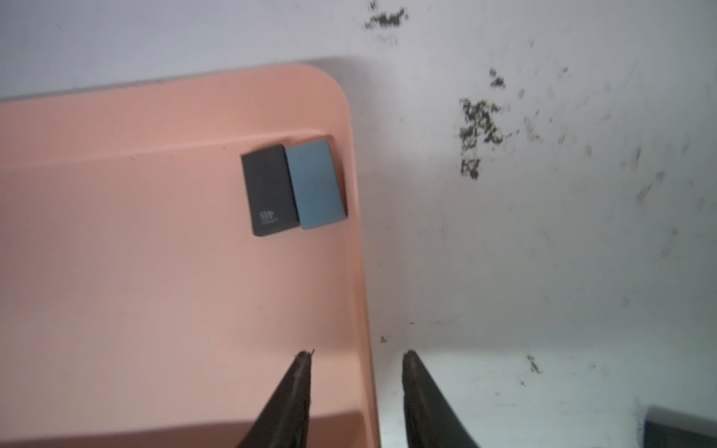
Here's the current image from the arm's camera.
The estimated depth of the black eraser located at x=272, y=206 from the camera is 5.3 inches.
The estimated depth of the salmon-pink storage box from the camera is 5.5 inches.
The estimated depth of the blue eraser located at x=317, y=196 from the camera is 5.4 inches.
